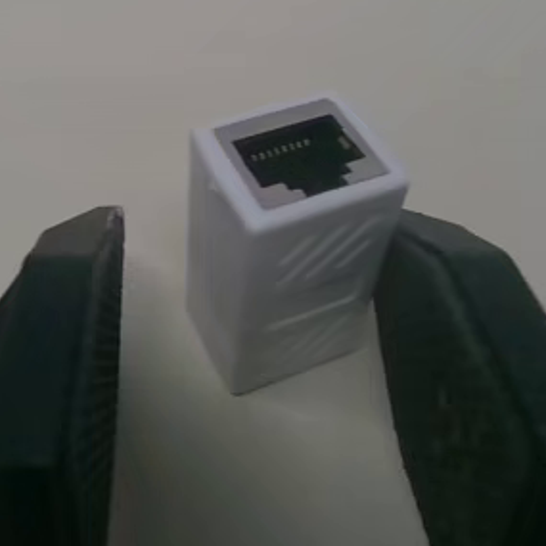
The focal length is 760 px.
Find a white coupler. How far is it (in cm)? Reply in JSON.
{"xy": [295, 236], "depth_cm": 8.1}
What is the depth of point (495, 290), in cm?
7.2
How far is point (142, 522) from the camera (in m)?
0.087
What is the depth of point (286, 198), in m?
0.081
